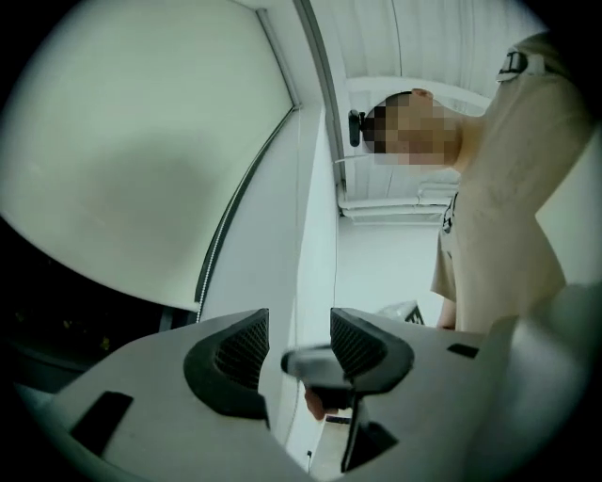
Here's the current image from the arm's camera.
What's the as-the-crow-flies distance from the surface at <183, 290> to the surface at <215, 256>? Round it. Spell it out.
Twelve centimetres
Which is at less depth: the surface at <183, 290> or the surface at <287, 177>?
The surface at <183, 290>
Distance of the surface at <220, 300> relative to the surface at <287, 177>? Round it. Spell it out.
Thirty-eight centimetres
is the surface at <273, 165> closer than 100 centimetres to the camera
(Y/N)
Y
